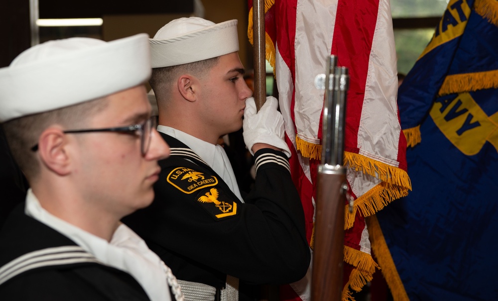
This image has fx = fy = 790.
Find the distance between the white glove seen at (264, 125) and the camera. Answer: The white glove seen at (264, 125) sits about 157.8 cm away.
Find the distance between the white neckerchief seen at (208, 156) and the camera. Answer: The white neckerchief seen at (208, 156) sits about 163.3 cm away.
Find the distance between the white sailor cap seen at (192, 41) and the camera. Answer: The white sailor cap seen at (192, 41) sits about 160.5 cm away.
